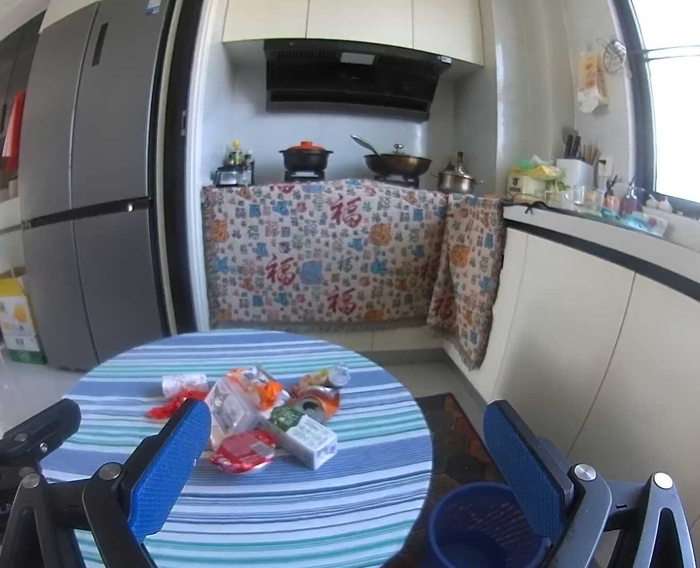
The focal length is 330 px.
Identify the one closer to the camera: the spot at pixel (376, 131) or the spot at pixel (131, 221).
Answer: spot at pixel (131, 221)
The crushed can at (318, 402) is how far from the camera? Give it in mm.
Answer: 454
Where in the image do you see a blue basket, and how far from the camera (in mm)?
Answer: (475, 546), 539 mm
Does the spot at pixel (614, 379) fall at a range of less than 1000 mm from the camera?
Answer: yes
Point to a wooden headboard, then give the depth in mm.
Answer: no wooden headboard visible
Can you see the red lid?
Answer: yes
